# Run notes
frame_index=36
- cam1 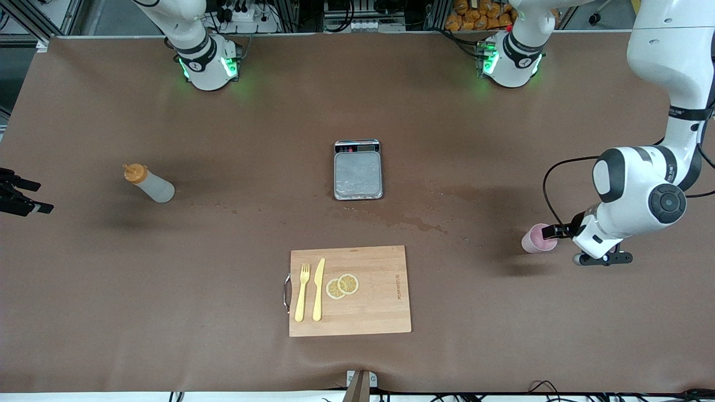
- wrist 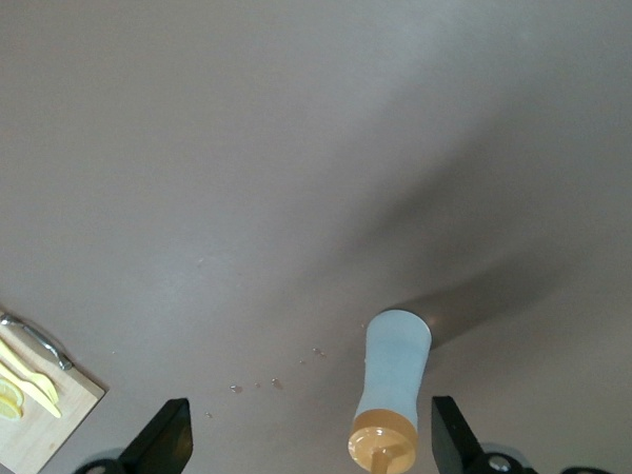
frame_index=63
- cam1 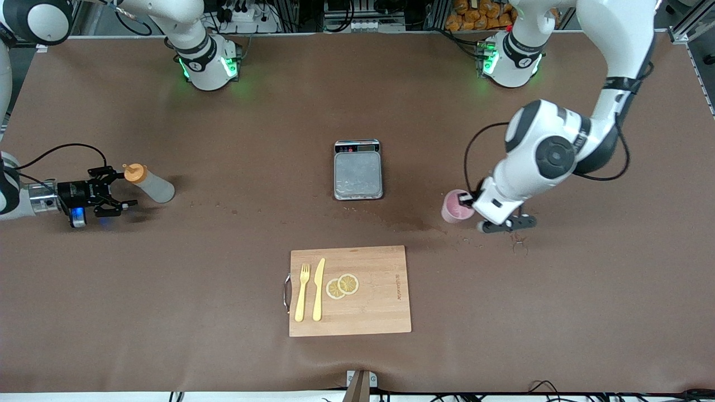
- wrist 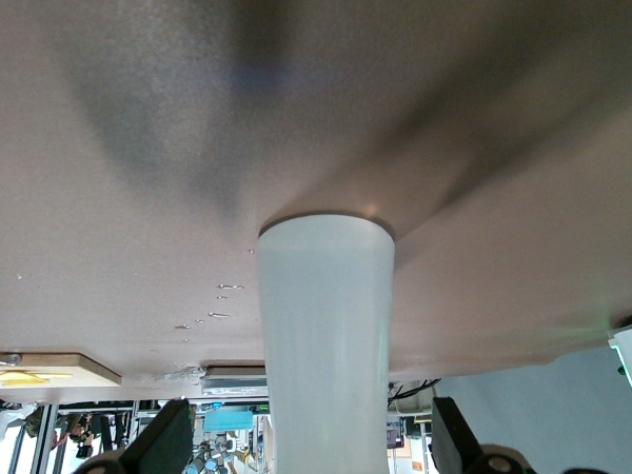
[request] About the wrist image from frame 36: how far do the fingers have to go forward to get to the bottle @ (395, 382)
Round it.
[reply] About 18 cm along the axis.
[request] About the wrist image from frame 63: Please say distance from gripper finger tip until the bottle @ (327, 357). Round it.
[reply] About 2 cm.
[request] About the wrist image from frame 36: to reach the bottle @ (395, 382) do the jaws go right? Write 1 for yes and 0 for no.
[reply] 1
